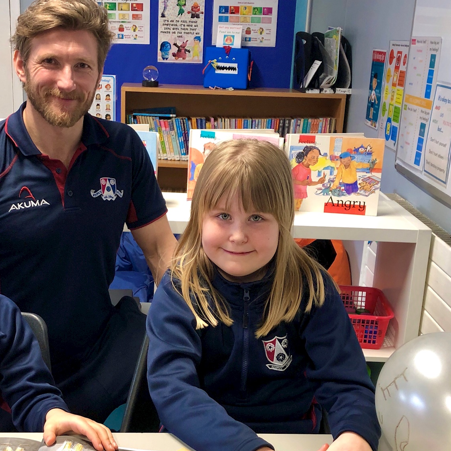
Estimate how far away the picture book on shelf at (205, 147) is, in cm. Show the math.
Opposite edges: (186, 193), (282, 138)
Actual size ≈ 37.2 cm
Apparent size = √((282 − 186)² + (193 − 138)²) = 111 px
Focal length ≈ 640 px
Depth = focal length × actual size ÷ apparent size = 640 × 37.2 ÷ 111 = 214.5 cm
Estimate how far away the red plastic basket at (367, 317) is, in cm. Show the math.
Opposite edges: (353, 285), (379, 349)
Actual size ≈ 24.0 cm
Apparent size = √((379 − 353)² + (349 − 285)²) = 69 px
Depth = focal length × actual size ÷ apparent size = 640 × 24.0 ÷ 69 = 222.6 cm
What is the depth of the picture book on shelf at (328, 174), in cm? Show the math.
Opposite edges: (285, 149), (384, 149)
Actual size ≈ 33.3 cm
Apparent size = 384 − 285 = 99 px
Depth = focal length × actual size ÷ apparent size = 640 × 33.3 ÷ 99 = 215.3 cm
